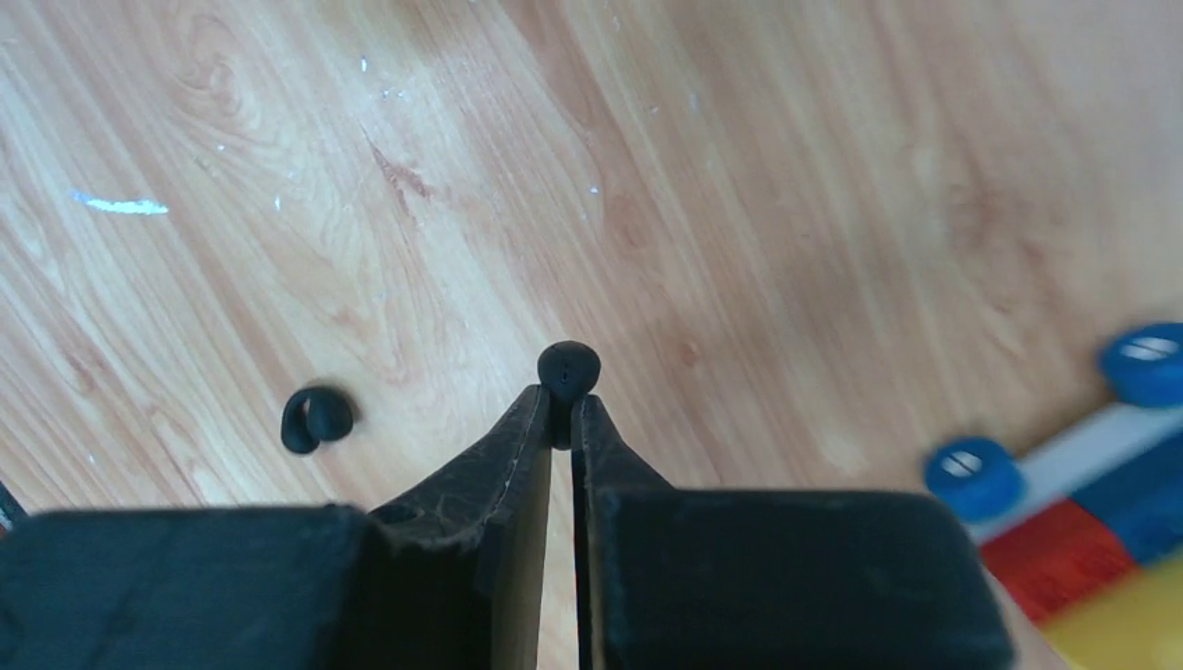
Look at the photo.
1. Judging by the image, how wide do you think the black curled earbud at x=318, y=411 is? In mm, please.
26 mm
